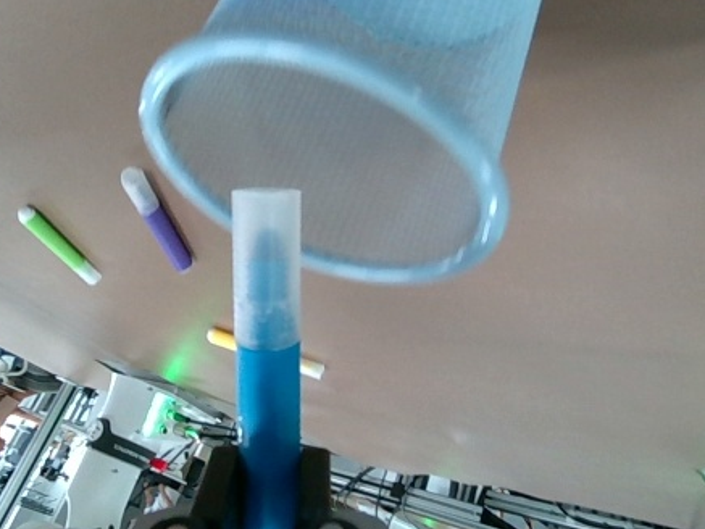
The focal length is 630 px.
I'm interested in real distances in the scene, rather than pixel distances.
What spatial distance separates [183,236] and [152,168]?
0.091 metres

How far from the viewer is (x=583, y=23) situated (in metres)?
0.200

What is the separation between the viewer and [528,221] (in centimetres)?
30.6

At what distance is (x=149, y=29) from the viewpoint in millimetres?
270

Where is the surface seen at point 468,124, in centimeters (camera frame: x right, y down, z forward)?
(2.2, -2.6, 11.8)

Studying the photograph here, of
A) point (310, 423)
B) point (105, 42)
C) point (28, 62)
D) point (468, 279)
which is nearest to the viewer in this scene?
point (105, 42)

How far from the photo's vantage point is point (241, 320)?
0.138m

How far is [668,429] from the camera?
489 mm

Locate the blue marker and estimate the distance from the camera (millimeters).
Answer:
(268, 352), 136 millimeters

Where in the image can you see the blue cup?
[354,95]

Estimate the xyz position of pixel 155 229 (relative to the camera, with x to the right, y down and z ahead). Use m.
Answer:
(-0.143, -0.025, 0.447)

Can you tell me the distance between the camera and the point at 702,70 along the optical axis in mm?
201

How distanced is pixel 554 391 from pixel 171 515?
0.419 meters

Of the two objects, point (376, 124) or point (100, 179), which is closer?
point (376, 124)

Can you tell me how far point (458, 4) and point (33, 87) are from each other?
30.5 centimetres

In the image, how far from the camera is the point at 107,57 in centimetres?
29.7

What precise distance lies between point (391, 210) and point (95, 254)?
482 mm

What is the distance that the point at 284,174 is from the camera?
0.187 meters

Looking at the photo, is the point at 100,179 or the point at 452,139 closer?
the point at 452,139
